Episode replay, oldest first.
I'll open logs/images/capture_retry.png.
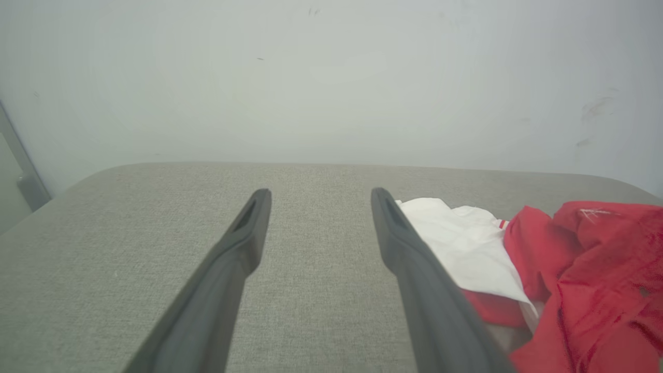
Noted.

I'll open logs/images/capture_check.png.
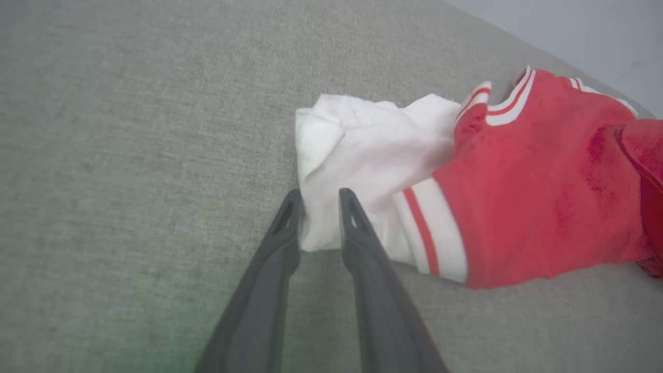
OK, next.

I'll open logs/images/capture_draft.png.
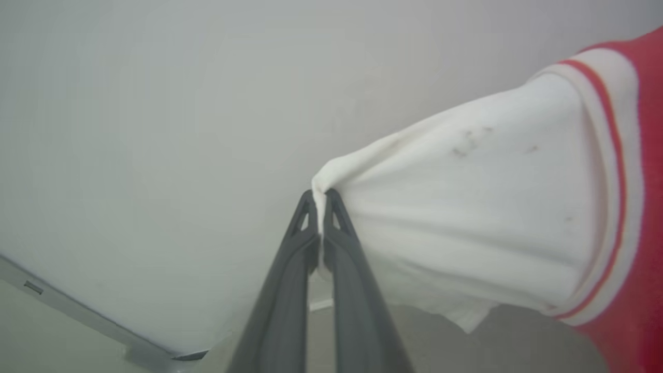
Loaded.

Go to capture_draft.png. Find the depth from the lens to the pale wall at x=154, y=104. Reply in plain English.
The pale wall at x=154, y=104 sits about 308 millimeters away.

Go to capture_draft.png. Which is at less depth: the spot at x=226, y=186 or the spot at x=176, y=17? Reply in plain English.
Closer: the spot at x=176, y=17

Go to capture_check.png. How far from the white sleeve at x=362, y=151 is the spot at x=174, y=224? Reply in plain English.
My estimate is 87 millimeters.

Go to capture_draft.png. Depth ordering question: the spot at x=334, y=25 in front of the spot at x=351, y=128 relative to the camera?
yes

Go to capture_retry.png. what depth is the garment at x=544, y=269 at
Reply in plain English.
Looks like 202 millimeters.

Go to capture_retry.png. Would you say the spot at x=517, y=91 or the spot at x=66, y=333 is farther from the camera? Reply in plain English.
The spot at x=517, y=91, it's more distant.

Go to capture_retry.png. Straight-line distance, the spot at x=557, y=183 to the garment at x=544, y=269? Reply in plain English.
roughly 359 millimeters

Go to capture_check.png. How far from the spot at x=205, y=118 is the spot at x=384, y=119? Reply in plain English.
Around 90 millimeters, point to point.

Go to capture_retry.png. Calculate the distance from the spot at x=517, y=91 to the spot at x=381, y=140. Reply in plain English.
Best guess: 336 millimeters.

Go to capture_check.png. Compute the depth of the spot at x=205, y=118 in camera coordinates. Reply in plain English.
122 millimeters.

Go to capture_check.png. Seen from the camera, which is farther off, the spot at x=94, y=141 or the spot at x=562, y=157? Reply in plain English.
The spot at x=562, y=157, it's more distant.

